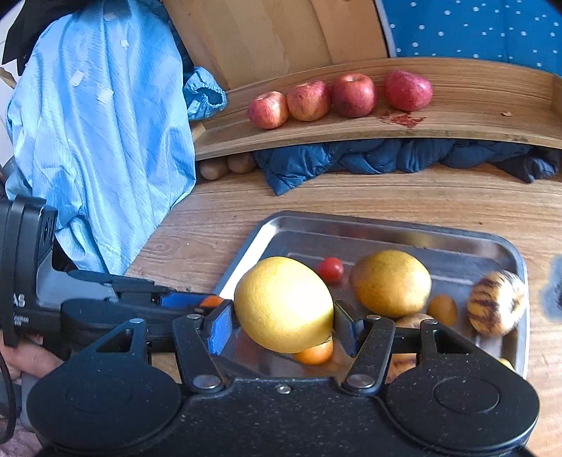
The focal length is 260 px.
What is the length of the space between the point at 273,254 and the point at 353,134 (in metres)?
0.184

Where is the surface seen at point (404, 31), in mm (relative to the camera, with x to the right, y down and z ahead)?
(173, -303, 256)

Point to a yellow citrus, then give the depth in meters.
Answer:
(283, 304), 0.120 meters

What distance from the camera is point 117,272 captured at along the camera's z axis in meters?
0.398

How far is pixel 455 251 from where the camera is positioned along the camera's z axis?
0.222 metres

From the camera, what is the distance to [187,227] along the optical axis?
407mm

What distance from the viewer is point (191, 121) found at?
47.0cm

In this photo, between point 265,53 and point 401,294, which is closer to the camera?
point 401,294

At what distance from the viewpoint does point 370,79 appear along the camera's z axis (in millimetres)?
301

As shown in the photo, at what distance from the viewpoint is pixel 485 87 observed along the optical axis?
252mm

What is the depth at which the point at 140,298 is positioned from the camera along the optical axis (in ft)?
0.650

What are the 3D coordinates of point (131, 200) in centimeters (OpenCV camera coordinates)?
(-25.4, -7.0, 38.2)

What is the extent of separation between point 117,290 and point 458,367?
0.722 feet

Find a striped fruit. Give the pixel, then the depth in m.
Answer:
[497, 302], 0.137 m

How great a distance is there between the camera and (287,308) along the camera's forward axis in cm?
11.9

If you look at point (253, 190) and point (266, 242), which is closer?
point (266, 242)

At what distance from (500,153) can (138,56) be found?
0.630m

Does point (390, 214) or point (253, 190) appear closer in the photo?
point (390, 214)

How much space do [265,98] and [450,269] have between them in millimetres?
342
